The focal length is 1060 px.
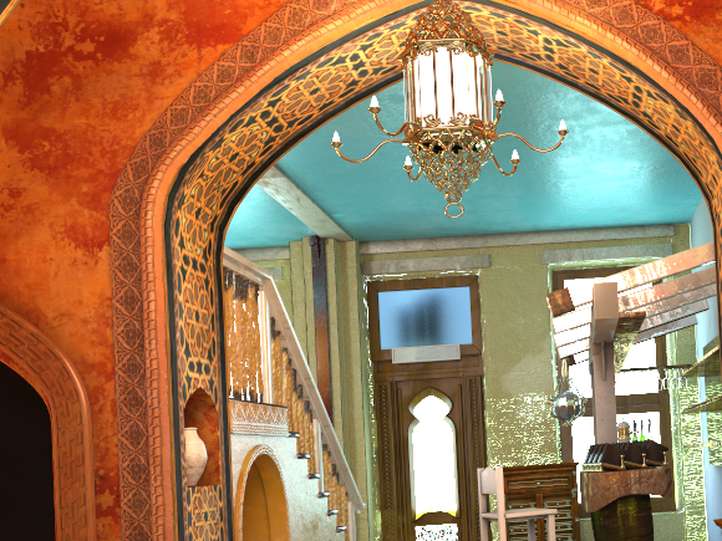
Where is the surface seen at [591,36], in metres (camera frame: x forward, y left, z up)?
(6.85, -1.42, 1.49)

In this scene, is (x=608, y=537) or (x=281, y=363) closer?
(x=608, y=537)

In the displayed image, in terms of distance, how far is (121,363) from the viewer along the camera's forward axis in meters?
7.06

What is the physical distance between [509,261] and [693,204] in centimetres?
270

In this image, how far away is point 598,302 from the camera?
24.3 feet

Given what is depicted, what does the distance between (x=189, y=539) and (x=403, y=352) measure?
781 cm

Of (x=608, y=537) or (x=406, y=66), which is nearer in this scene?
(x=406, y=66)

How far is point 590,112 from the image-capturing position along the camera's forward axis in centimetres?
960

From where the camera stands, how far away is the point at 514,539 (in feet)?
44.0

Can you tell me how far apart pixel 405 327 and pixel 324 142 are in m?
4.85

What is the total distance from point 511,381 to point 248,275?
608 cm

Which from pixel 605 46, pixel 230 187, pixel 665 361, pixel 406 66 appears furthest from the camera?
pixel 665 361

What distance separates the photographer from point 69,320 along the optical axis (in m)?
7.19

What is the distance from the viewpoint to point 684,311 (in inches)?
434

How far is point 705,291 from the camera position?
996 centimetres

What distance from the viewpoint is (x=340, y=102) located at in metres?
8.12

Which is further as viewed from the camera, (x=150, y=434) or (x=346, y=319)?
(x=346, y=319)

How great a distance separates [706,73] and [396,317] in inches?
340

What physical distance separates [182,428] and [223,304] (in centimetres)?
128

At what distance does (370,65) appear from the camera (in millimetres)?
7794

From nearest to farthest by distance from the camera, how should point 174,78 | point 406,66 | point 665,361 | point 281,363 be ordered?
point 406,66
point 174,78
point 281,363
point 665,361

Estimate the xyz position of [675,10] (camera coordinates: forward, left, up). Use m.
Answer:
(6.78, -1.94, 1.68)

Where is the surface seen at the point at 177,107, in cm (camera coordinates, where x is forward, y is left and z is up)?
(727, 109, 97)
